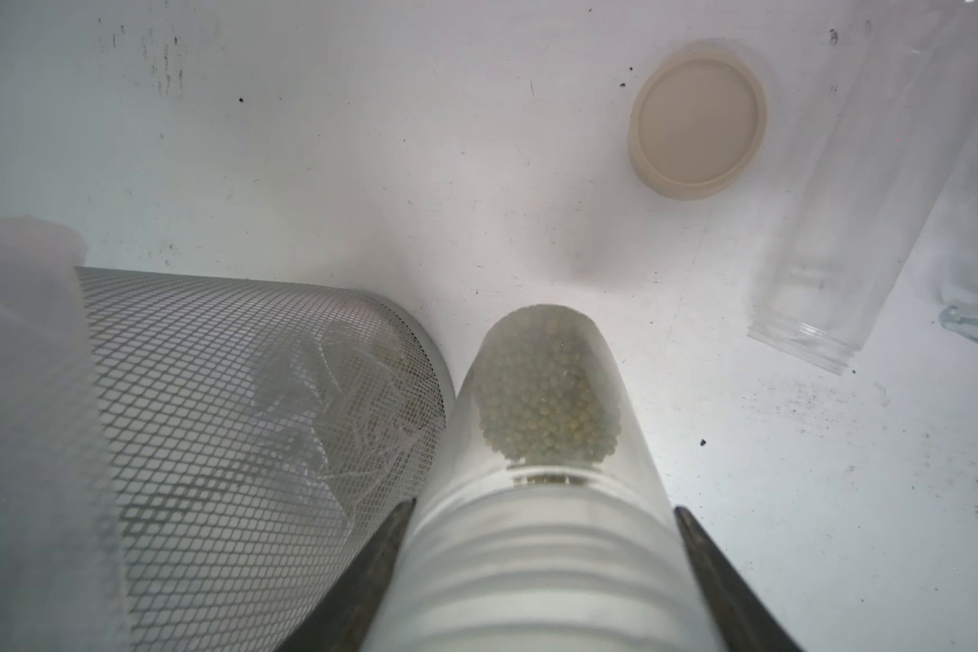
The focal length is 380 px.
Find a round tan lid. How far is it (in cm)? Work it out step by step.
Pixel: (700, 106)
Opposite edges: (644, 85), (747, 163)
Apparent span = √((747 - 644)² + (163 - 85)²) = 129 px
Physical span ≈ 8.0 cm
Depth = focal length × physical span / apparent span = 380 × 8.0 / 129 = 23.6 cm
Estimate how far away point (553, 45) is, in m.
0.26
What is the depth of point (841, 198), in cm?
23.1
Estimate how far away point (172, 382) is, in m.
0.13
